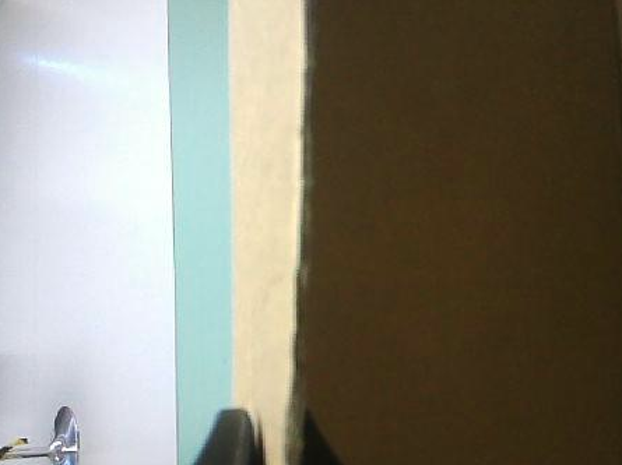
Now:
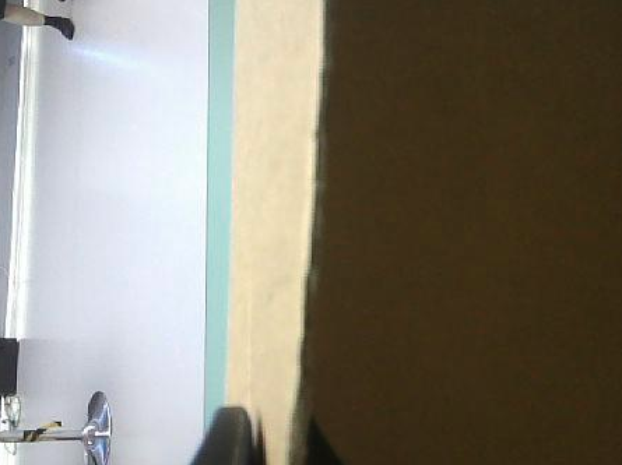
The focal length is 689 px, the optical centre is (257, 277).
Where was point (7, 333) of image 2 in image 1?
out of view
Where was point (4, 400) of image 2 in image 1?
out of view
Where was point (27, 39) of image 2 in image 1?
out of view
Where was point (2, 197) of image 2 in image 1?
out of view
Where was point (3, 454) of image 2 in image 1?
out of view
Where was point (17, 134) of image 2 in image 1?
out of view
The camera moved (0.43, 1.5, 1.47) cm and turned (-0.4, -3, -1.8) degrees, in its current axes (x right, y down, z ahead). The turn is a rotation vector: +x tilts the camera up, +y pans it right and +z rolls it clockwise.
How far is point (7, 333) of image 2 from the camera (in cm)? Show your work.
Same point in image 1: out of view, so can't triangulate
Depth by eye ≈ 478.2 cm
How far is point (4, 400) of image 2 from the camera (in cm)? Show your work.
Same point in image 1: out of view, so can't triangulate
Depth by eye ≈ 466.6 cm
